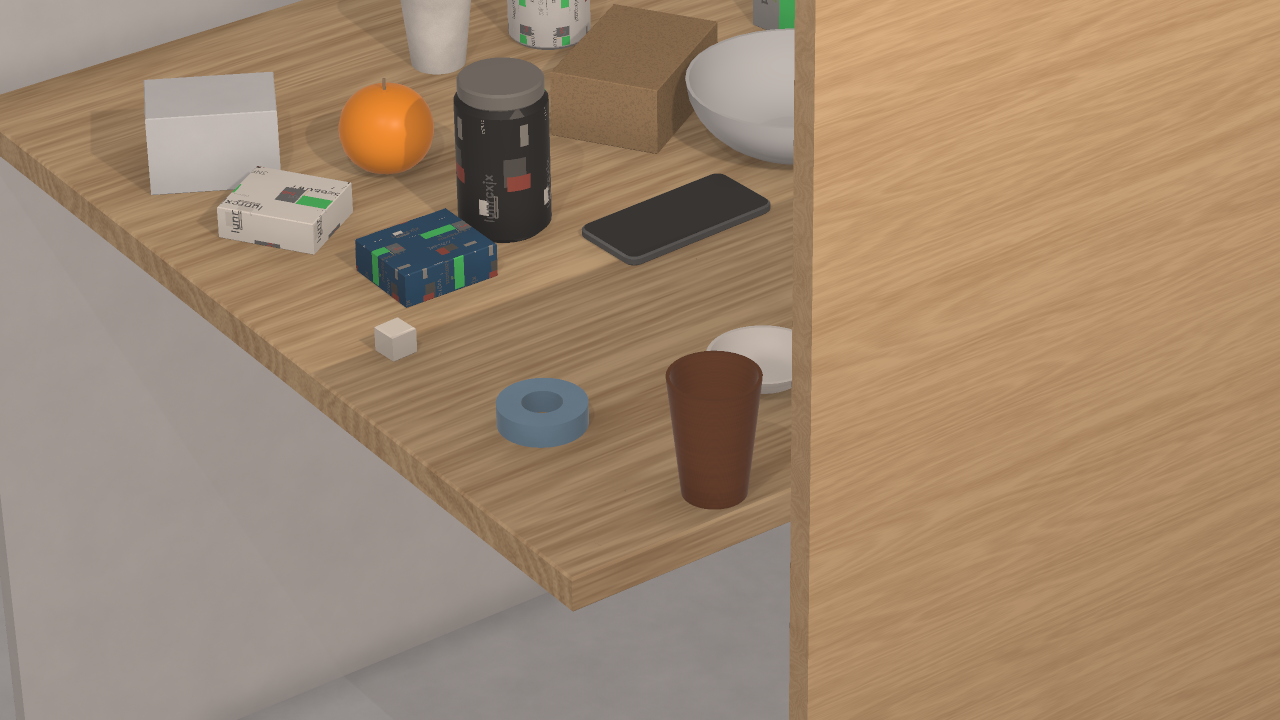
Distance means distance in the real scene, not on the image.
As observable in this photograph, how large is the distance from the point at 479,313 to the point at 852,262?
75.9 cm

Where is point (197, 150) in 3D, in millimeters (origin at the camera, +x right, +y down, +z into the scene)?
(-369, -175, 3403)

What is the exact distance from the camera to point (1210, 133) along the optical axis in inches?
105.67

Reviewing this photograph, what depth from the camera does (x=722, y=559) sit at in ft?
14.10

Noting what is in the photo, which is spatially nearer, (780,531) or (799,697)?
(799,697)

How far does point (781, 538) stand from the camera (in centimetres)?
433.1

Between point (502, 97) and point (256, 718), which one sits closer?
point (502, 97)

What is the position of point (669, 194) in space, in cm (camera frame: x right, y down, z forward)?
(2.5, -13.8, 339.3)

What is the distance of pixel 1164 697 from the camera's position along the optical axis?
9.557 feet

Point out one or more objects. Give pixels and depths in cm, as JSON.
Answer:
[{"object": "box", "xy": [628, 78], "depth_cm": 345.9}, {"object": "phone", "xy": [675, 219], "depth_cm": 335.6}]

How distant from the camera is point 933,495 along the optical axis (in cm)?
267.1

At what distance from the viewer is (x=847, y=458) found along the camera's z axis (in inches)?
102.60

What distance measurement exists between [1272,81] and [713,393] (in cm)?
52.1

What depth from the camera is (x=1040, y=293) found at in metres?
2.65

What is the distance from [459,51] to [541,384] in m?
0.57

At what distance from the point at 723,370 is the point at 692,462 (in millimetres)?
74

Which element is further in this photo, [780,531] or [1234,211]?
[780,531]

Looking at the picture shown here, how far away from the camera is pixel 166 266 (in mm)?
3328
